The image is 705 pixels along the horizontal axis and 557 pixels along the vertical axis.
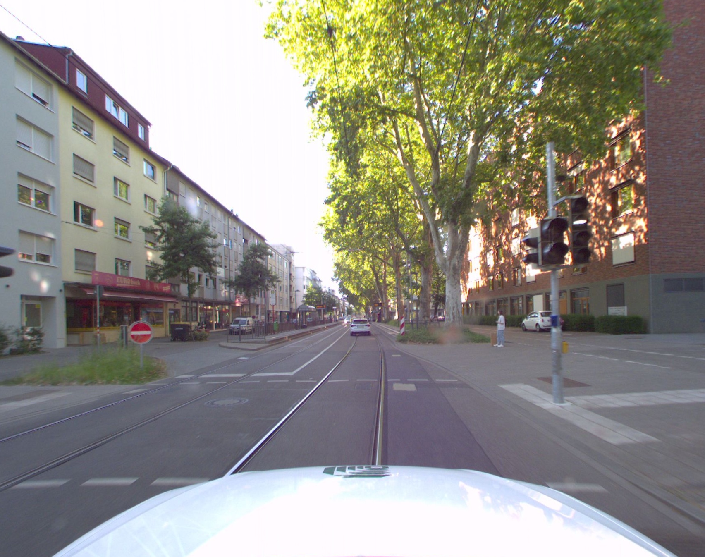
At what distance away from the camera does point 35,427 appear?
19.1 feet

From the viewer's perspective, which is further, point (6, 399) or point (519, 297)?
point (519, 297)

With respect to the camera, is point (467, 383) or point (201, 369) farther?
point (201, 369)

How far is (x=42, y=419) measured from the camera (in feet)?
20.9

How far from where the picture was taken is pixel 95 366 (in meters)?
10.4

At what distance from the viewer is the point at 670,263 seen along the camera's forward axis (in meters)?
22.6

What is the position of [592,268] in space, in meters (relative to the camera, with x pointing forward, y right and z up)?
(28.22, 16.69, 0.64)

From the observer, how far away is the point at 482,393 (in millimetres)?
7952

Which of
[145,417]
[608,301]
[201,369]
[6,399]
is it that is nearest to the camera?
[145,417]

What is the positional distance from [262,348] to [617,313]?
2052cm

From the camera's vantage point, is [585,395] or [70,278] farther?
[70,278]

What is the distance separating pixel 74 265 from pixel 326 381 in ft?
70.5

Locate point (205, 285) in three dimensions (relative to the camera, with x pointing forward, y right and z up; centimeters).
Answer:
(4336, -1595, -87)

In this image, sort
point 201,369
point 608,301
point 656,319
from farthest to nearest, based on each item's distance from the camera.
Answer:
point 608,301
point 656,319
point 201,369

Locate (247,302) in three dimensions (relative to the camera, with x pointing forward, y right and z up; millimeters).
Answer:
(54148, -14272, -3355)

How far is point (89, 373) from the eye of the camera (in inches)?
419

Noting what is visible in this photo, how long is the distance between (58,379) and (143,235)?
24.1m

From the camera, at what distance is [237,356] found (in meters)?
16.5

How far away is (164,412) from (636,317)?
2465 cm

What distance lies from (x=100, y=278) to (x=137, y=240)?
661 cm

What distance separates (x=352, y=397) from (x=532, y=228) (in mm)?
4458

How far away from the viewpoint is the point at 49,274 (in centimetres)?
2148

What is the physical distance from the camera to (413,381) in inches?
363
